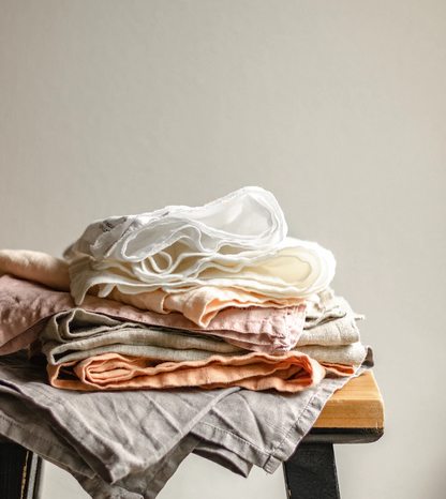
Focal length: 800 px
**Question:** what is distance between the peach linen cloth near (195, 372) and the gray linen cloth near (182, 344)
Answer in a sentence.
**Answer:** Measured in 3D, the distance from the peach linen cloth near (195, 372) to the gray linen cloth near (182, 344) is 2.5 cm.

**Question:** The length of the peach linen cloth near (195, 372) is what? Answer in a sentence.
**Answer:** The longest side of the peach linen cloth near (195, 372) is approximately 24.4 cm.

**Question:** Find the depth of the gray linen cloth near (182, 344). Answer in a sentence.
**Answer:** The gray linen cloth near (182, 344) appears at a camera distance of 64.3 cm.

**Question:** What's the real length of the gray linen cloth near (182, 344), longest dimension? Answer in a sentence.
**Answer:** The real-world length of the gray linen cloth near (182, 344) comes to approximately 26.1 cm.

